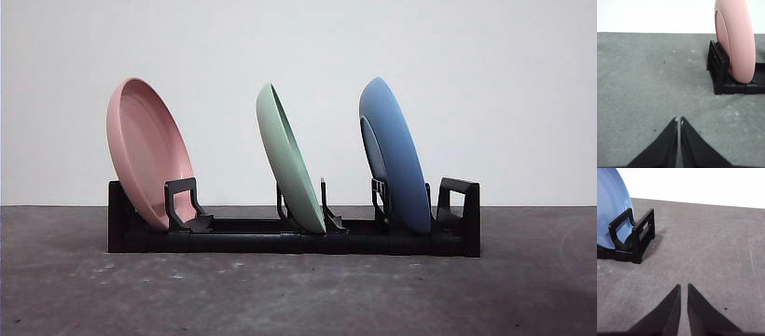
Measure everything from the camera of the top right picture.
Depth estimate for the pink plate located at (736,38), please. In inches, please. 10.1 in.
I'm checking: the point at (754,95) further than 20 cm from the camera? Yes.
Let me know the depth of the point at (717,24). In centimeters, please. 34.3 cm.
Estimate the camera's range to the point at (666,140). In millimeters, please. 87 mm.
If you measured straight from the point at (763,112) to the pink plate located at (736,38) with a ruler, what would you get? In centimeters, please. 14.7 cm.
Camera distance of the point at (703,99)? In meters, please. 0.326 m.
